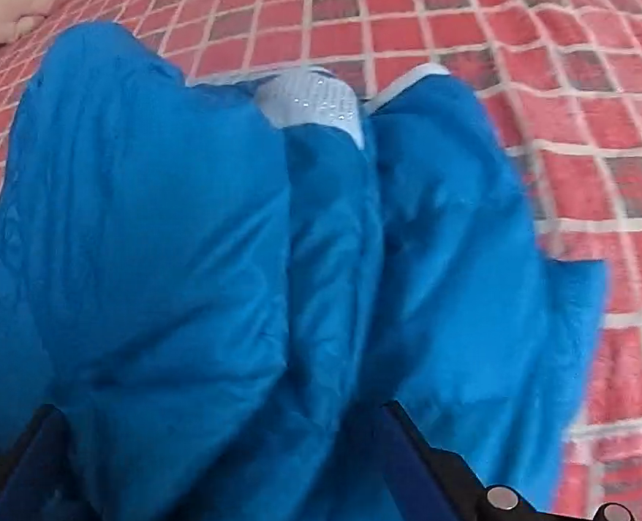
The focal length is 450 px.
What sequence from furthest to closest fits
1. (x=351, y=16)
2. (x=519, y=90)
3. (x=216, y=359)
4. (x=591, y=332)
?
1. (x=351, y=16)
2. (x=519, y=90)
3. (x=591, y=332)
4. (x=216, y=359)

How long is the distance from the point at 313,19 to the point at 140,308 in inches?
12.28

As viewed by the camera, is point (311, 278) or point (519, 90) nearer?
point (311, 278)

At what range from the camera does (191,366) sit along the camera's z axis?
11.7 cm

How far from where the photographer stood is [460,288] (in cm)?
13.8

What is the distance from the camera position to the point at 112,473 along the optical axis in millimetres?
108

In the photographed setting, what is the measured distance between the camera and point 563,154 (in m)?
0.233

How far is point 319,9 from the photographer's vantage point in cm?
34.5

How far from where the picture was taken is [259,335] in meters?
0.119

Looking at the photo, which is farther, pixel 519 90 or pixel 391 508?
pixel 519 90

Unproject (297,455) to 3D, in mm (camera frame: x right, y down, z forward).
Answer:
(-5, 55, 119)

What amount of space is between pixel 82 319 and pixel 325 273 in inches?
3.02

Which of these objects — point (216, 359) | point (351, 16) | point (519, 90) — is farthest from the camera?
point (351, 16)

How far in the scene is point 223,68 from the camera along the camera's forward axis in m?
0.332

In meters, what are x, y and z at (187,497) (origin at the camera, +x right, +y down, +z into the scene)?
(-0.035, 0.068, 0.111)

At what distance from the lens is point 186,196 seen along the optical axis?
4.93 inches

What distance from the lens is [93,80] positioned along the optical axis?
0.456 ft

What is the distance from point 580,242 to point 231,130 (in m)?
0.184

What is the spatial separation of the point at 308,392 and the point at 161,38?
15.60 inches

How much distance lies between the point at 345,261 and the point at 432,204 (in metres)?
0.043

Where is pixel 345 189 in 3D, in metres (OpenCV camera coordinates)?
(0.008, -0.022, 0.141)

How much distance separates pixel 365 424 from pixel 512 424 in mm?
46

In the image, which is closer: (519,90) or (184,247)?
(184,247)
